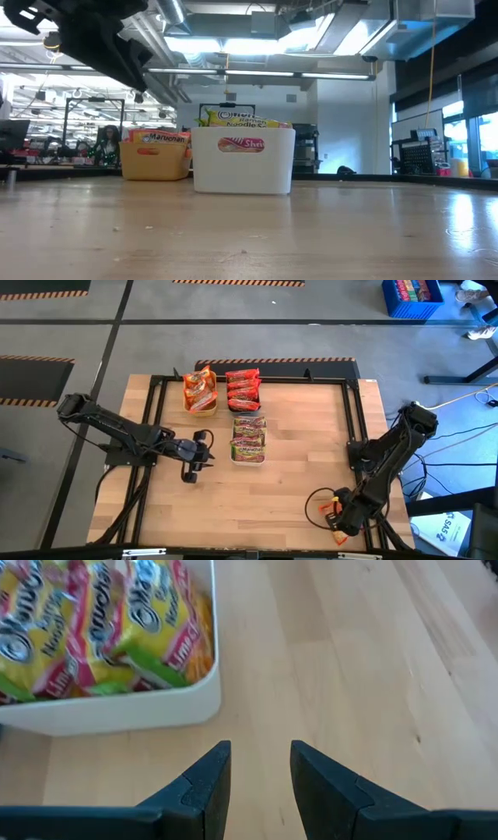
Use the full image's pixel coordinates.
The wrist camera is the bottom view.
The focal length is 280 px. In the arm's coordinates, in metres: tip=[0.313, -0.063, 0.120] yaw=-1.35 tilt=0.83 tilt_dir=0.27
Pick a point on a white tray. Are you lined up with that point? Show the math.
White tray: at (129, 708)
Spot straight below the gripper: (255, 799)
Gap right in the picture ≈ -0.091 m
Gap up in the picture ≈ 0.056 m
Picture right, in the arm's axes = (cos(yaw), sin(yaw)) = (cos(-1.35), sin(-1.35)) = (0.219, -0.976)
Picture up, in the arm's axes = (-sin(yaw), cos(yaw)) = (0.976, 0.219)
Move = gap right × picture right + gap up × picture up = -0.091 × (0.219, -0.976) + 0.056 × (0.976, 0.219) = (0.035, 0.101) m
Target = tip + move = (0.313, -0.063) + (0.035, 0.101) = (0.348, 0.038) m
Length of the move = √(0.035² + 0.101²) = 0.107 m
Lined up (within 0.02 m)? 0.107 ≥ 0.02, so no
